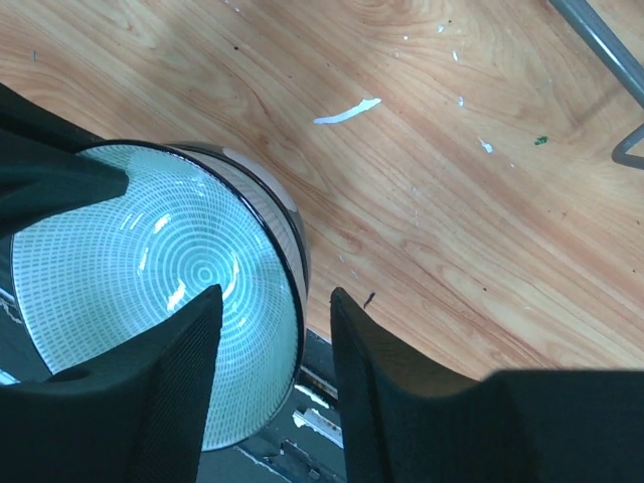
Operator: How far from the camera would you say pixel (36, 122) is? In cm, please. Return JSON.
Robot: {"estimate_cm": 11.5}
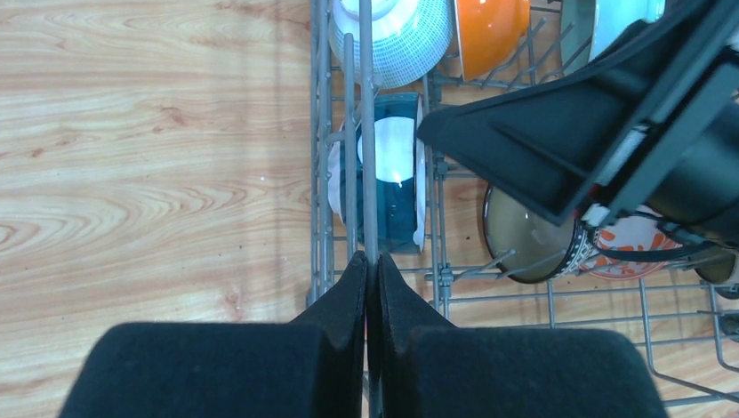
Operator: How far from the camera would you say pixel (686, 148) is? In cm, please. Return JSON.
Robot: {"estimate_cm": 14.9}
